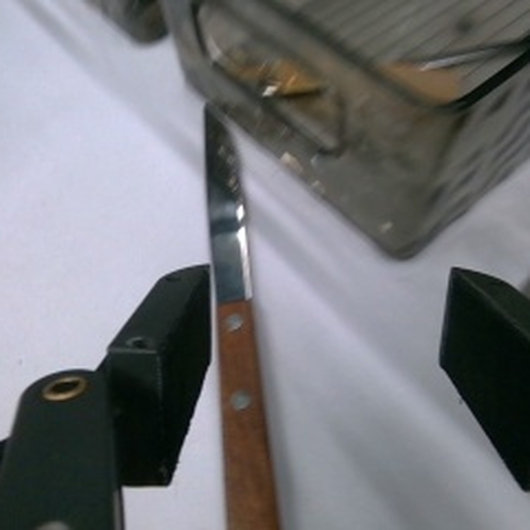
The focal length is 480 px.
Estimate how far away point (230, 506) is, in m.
0.14
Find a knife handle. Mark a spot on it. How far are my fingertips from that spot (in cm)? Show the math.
Where the fingertips would meet: pixel (317, 302), depth: about 11.2 cm
Knife handle: pixel (250, 471), depth: about 14.7 cm
Forward = object depth - fingertip depth = 14.7 - 11.2 = 3.5 cm
Right of the fingertips: about -1.8 cm
Down from the fingertips: about 5.5 cm
Total distance = sqrt(forward^2 + right^2 + down^2) = sqrt(3.5^2 + (-1.8)^2 + 5.5^2) = 6.8 cm
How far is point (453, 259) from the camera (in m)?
0.18
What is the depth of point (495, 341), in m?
0.08
